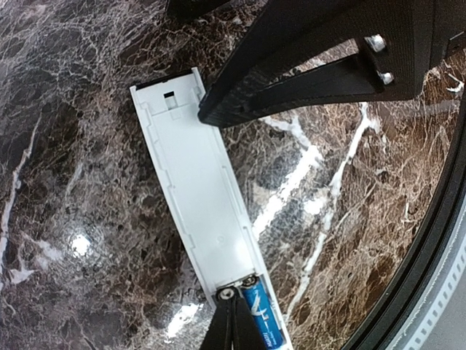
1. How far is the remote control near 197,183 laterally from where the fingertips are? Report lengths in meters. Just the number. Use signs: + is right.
-0.014
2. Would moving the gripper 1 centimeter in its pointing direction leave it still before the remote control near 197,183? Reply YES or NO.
YES
